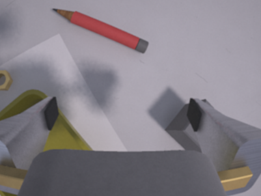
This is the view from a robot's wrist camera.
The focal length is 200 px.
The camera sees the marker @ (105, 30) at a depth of 19 cm.
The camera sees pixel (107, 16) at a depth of 21 cm.
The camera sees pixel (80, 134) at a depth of 19 cm.
